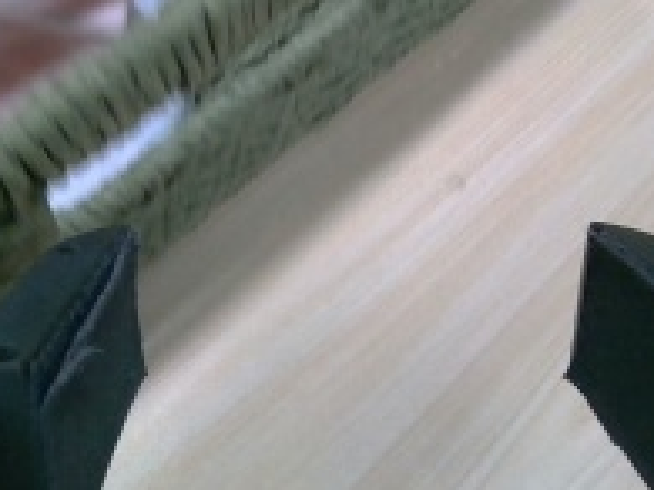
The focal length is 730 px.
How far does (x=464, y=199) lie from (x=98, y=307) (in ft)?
0.556

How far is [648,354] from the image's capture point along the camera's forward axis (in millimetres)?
87

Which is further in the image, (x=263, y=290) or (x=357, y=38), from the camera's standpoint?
(x=263, y=290)

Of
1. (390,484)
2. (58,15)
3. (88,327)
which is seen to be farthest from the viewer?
(390,484)

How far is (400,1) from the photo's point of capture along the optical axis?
0.175m

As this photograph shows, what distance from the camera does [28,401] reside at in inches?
2.60

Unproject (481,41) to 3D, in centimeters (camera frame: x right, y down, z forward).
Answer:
(5.3, -7.0, 25.2)

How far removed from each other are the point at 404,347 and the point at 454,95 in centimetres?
8.6

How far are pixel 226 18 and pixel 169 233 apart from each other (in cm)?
10.2

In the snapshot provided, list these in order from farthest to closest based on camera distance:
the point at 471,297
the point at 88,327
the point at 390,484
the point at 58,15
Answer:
the point at 471,297 → the point at 390,484 → the point at 58,15 → the point at 88,327

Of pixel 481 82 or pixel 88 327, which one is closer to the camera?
pixel 88 327

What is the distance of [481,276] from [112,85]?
16.3cm

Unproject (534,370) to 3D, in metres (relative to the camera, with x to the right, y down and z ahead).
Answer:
(0.064, 0.039, 0.229)

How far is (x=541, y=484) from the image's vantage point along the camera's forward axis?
221mm

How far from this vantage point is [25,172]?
90 mm

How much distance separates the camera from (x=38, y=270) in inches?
3.35

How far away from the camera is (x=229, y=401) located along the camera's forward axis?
0.202 m

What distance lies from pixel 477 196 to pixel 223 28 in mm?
151

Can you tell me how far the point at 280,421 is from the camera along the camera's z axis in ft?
0.671

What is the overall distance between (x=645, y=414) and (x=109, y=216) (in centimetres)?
10.2

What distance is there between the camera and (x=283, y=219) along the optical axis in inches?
8.58

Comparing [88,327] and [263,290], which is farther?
[263,290]

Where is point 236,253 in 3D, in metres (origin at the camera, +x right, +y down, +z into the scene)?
(-0.027, 0.002, 0.212)
